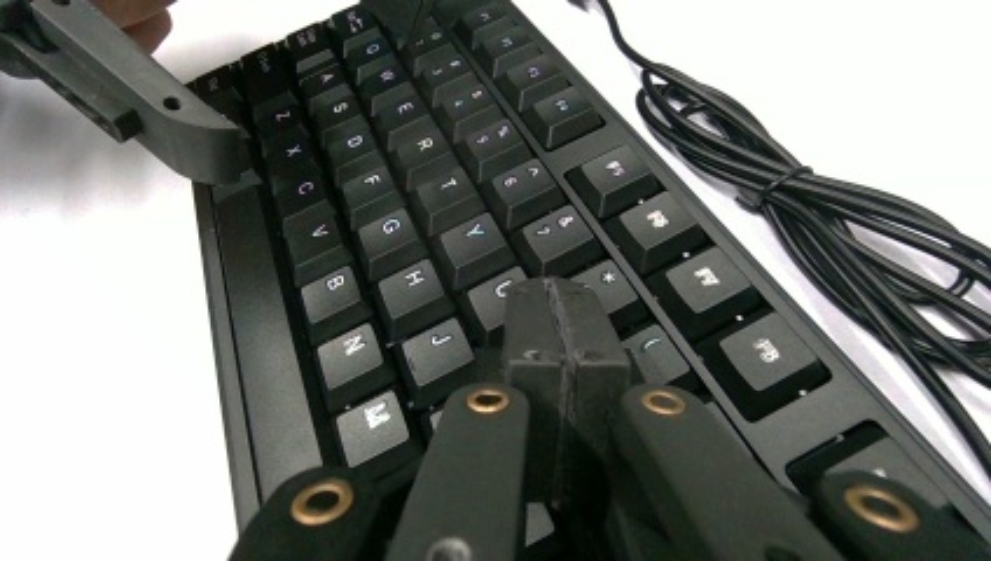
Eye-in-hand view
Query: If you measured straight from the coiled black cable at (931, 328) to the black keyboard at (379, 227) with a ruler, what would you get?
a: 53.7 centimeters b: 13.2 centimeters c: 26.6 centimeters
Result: b: 13.2 centimeters
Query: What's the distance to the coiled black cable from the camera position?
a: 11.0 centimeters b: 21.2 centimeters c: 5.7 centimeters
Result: a: 11.0 centimeters
